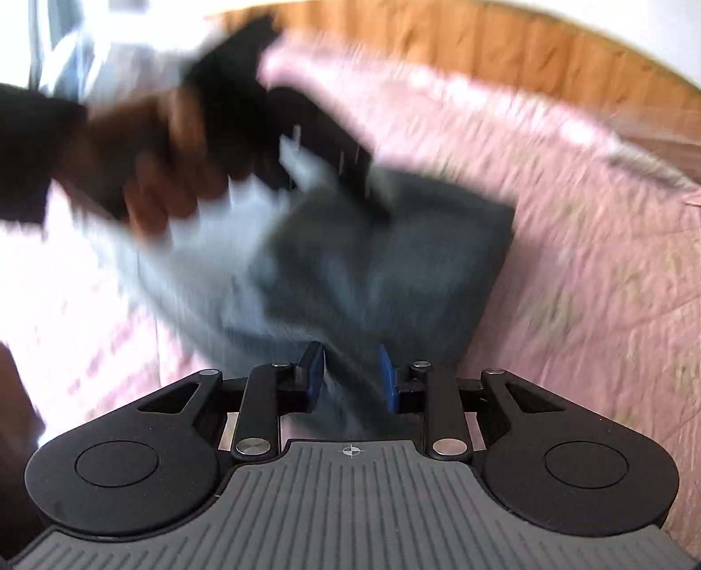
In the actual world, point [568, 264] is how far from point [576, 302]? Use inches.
1.2

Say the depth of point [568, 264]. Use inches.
7.6

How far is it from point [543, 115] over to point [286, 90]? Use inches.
12.6

